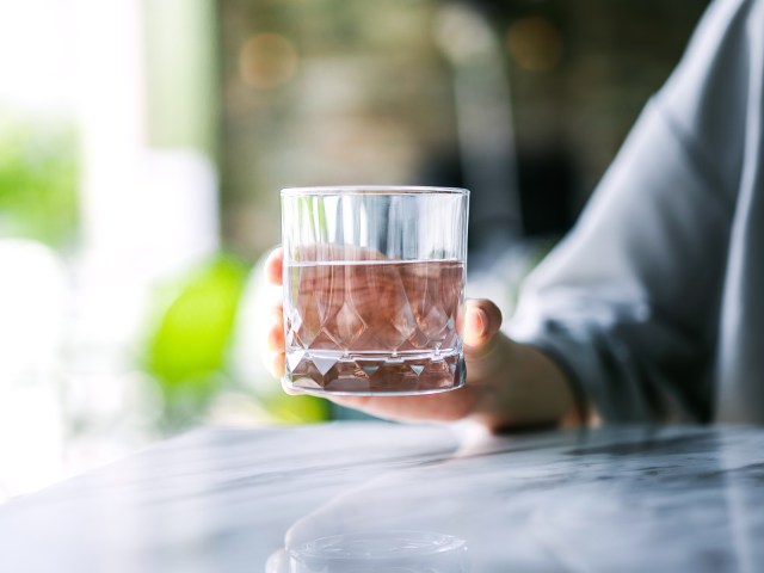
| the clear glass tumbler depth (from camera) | 27.0in |
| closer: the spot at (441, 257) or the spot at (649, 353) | The spot at (441, 257) |
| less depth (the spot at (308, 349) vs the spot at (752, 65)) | The spot at (308, 349) |
